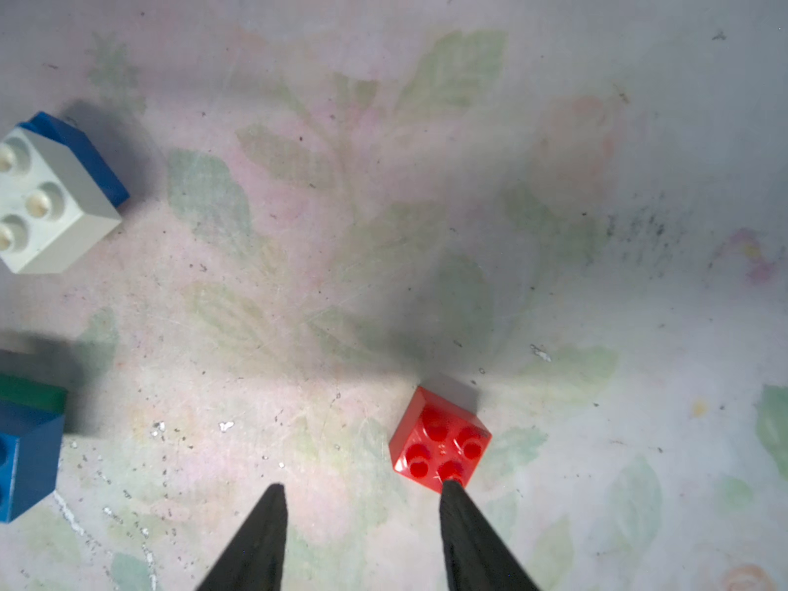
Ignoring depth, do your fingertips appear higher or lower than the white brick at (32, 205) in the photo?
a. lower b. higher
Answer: a.
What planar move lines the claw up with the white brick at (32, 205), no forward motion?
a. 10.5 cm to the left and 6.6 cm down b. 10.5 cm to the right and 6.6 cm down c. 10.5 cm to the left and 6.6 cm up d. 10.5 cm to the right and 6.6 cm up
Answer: c.
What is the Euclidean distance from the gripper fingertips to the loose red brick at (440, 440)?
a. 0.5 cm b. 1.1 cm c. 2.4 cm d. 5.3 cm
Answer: d.
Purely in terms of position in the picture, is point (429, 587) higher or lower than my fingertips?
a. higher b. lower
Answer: b.
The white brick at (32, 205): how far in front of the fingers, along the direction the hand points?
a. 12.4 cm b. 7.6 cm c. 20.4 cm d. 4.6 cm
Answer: d.
